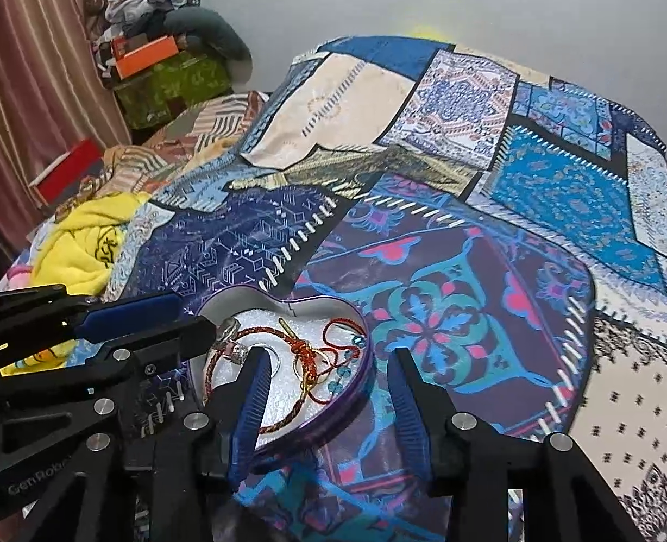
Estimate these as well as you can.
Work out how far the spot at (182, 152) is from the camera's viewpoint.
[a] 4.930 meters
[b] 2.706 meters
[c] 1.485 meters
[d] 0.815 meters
[d] 0.815 meters
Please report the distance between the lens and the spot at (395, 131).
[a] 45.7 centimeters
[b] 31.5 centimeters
[a] 45.7 centimeters
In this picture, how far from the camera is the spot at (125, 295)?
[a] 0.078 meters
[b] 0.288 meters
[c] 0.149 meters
[b] 0.288 meters
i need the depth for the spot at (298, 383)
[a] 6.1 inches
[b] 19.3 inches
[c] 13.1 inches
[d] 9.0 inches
[a] 6.1 inches
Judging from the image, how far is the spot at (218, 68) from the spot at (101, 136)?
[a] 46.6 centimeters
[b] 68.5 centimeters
[b] 68.5 centimeters
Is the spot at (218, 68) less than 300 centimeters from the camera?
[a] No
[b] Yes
[b] Yes
